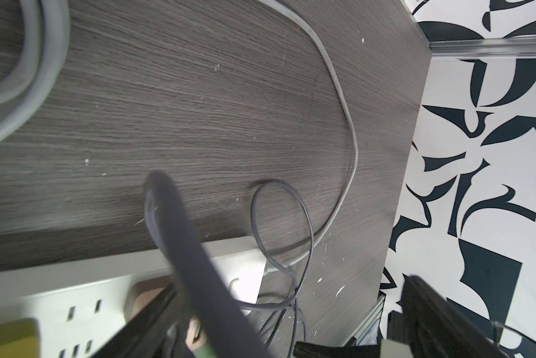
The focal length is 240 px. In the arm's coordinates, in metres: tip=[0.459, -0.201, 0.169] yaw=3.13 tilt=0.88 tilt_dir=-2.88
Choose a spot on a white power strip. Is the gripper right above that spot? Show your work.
White power strip: pixel (74, 296)
Where the gripper would land: (152, 194)
Gap right in the picture ≈ -0.055 m
Gap up in the picture ≈ -0.036 m
Picture right, in the arm's axes = (cos(yaw), sin(yaw)) = (cos(3.13), sin(3.13)) = (-1.000, 0.012)
Picture up, in the arm's axes = (-sin(yaw), cos(yaw)) = (-0.012, -1.000)
Move = gap right · picture right + gap up · picture up = -0.055 · (-1.000, 0.012) + (-0.036) · (-0.012, -1.000) = (0.055, 0.035) m
Goal = tip + move = (0.459, -0.201) + (0.055, 0.035) = (0.514, -0.166) m
Length of the move = √(0.055² + 0.035²) = 0.065 m
Lined up (within 0.02 m)? 0.065 ≥ 0.02, so no
